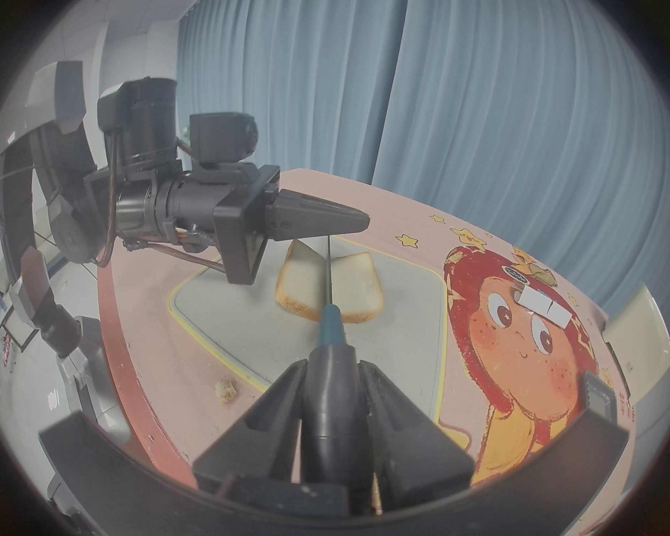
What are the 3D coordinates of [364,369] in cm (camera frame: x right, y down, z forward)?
(1.3, 4.6, 7.7)

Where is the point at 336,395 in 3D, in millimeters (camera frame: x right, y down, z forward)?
(1, 50, 63)

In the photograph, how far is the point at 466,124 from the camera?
0.561m

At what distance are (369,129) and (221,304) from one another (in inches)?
38.62

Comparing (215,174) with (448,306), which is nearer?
(215,174)

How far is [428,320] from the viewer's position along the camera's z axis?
0.532 feet

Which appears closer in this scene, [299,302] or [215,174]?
[215,174]

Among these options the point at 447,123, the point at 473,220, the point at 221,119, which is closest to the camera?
the point at 221,119

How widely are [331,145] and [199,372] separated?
1130 mm

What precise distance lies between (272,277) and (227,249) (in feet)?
0.322

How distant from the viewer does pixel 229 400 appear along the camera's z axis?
0.320 feet

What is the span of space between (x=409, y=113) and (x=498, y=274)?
0.821 meters

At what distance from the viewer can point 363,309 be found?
0.153m

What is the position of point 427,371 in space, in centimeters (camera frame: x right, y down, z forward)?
(7.4, 8.3, 12.6)

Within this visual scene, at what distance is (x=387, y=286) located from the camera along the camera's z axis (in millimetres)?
190

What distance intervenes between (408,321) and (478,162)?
0.877 metres

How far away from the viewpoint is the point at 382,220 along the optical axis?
31.5 centimetres

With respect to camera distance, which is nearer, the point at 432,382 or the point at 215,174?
the point at 215,174

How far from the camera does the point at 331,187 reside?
1.386 feet

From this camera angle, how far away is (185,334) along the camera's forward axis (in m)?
0.125

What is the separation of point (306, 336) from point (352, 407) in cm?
8.5

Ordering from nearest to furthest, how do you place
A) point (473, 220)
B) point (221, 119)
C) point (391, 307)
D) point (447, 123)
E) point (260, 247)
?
point (221, 119), point (260, 247), point (391, 307), point (447, 123), point (473, 220)

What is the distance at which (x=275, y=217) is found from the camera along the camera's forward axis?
115 mm
